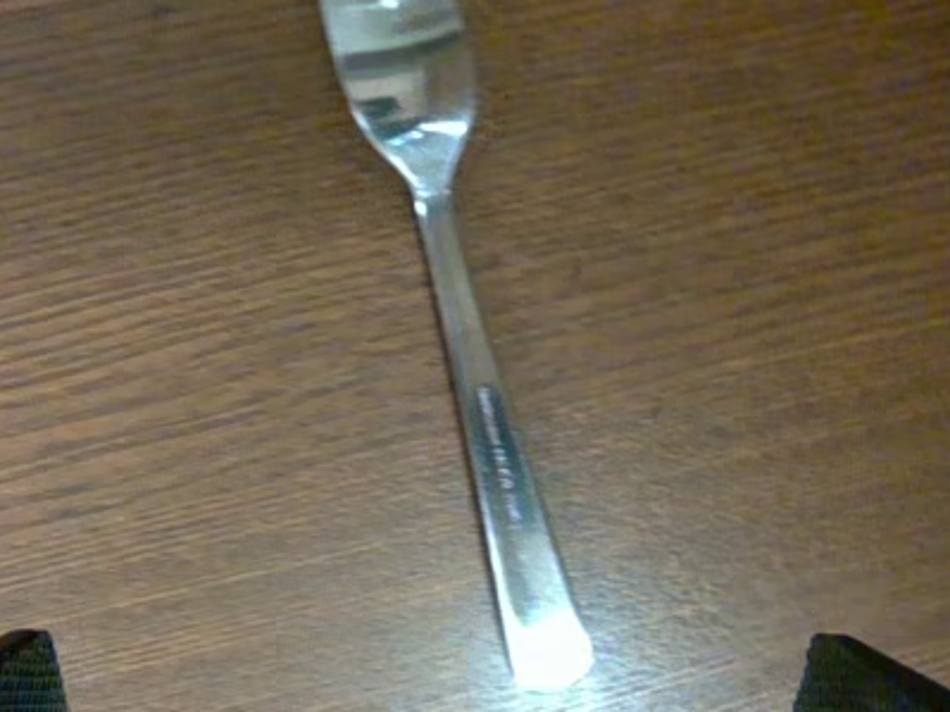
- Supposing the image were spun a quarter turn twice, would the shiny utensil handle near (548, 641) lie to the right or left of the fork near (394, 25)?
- Left.
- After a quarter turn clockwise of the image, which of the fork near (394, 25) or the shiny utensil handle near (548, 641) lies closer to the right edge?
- The fork.
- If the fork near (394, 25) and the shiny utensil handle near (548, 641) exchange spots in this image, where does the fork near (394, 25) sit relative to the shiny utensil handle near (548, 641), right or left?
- Right.
